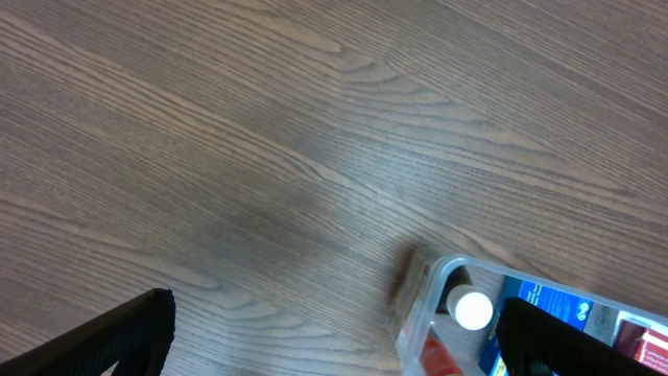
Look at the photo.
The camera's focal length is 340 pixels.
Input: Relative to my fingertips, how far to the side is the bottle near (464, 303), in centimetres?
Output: 9.8cm right
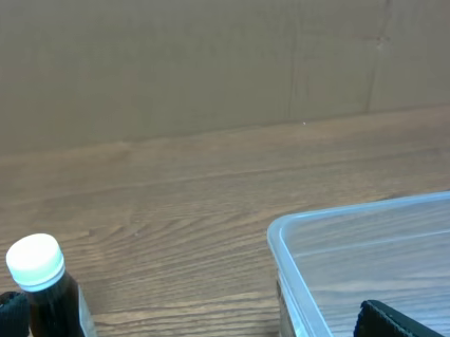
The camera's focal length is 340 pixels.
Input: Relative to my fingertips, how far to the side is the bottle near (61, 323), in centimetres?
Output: 7.9cm left
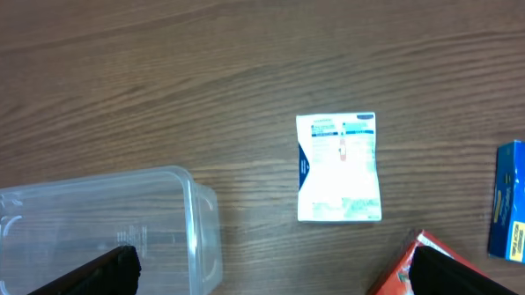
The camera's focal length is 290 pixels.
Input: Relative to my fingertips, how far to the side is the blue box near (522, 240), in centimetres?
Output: 22.8cm right
